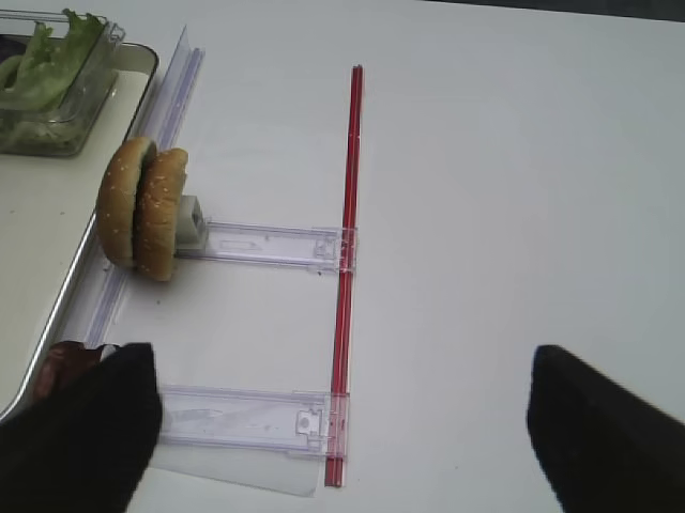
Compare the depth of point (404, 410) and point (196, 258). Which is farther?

In this photo, of point (404, 410) and point (196, 258), the more distant one is point (196, 258).

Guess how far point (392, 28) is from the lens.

The camera depth at point (392, 28) is 0.527 m.

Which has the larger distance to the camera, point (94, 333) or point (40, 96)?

Checking point (94, 333) against point (40, 96), the farther from the camera turns out to be point (40, 96).

